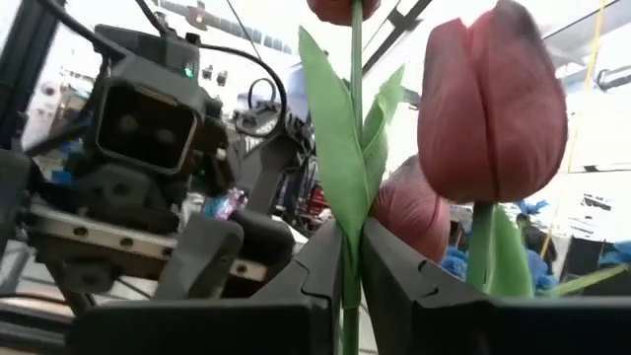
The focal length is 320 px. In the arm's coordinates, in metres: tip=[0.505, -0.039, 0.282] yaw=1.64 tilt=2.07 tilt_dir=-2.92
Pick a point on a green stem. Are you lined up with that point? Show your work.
Green stem: at (353, 222)
Going straight down, the gripper lands at: (351, 233)
Gap right in the image ≈ -0.002 m
Gap up in the image ≈ -0.011 m (measured parallel to the ground, though from here the point appears above the landing spot)
Image right, in the arm's axes = (cos(yaw), sin(yaw)) = (cos(1.64), sin(1.64)) = (-0.069, 0.998)
Image up, in the arm's axes = (-sin(yaw), cos(yaw)) = (-0.998, -0.069)
Move = gap right × image right + gap up × image up = -0.002 × (-0.069, 0.998) + (-0.011) × (-0.998, -0.069) = (0.011, -0.001) m
Goal = tip + move = (0.505, -0.039) + (0.011, -0.001) = (0.516, -0.040) m
Length of the move = √(0.011² + (-0.001)²) = 0.011 m
Lined up (within 0.02 m)? 0.011 < 0.02, so yes
